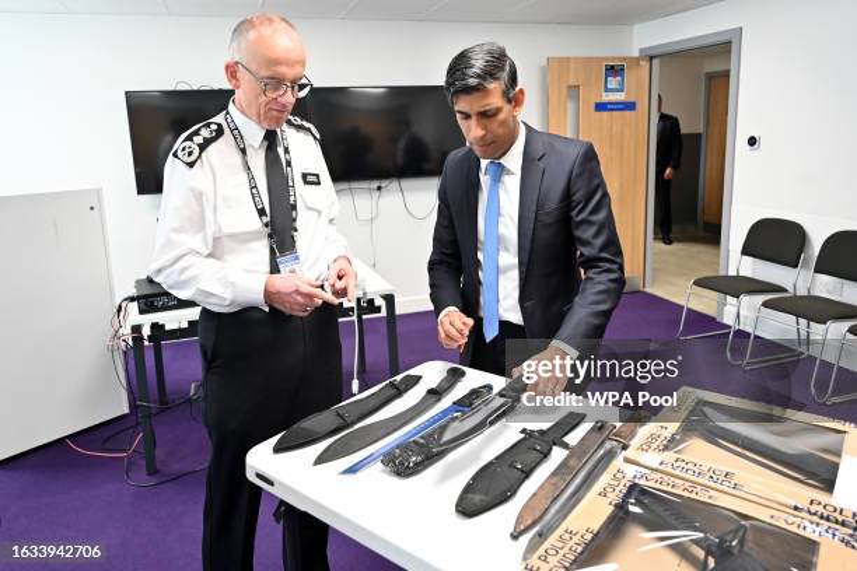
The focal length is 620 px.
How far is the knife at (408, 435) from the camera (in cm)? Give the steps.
Edges: (346, 474), (492, 384)
Physical size parallel to the image plane ≈ 35.7 cm
Size in the image = √((492 − 346)² + (474 − 384)²) = 172 px
Distance from the camera = focal length × physical size ÷ size in the image = 620 × 35.7 ÷ 172 = 128.7 cm
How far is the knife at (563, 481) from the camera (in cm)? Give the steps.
Edges: (607, 421), (511, 537)
Physical size parallel to the image plane ≈ 25.5 cm
Size in the image = √((607 − 511)² + (537 − 421)²) = 151 px
Distance from the camera = focal length × physical size ÷ size in the image = 620 × 25.5 ÷ 151 = 104.7 cm
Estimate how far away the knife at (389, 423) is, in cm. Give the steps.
Edges: (316, 465), (465, 372)
Physical size parallel to the image plane ≈ 35.9 cm
Size in the image = √((465 − 316)² + (465 − 372)²) = 176 px
Distance from the camera = focal length × physical size ÷ size in the image = 620 × 35.9 ÷ 176 = 126.5 cm
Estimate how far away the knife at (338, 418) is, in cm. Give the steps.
Edges: (272, 448), (419, 381)
Physical size parallel to the image plane ≈ 34.4 cm
Size in the image = √((419 − 272)² + (448 − 381)²) = 162 px
Distance from the camera = focal length × physical size ÷ size in the image = 620 × 34.4 ÷ 162 = 131.7 cm
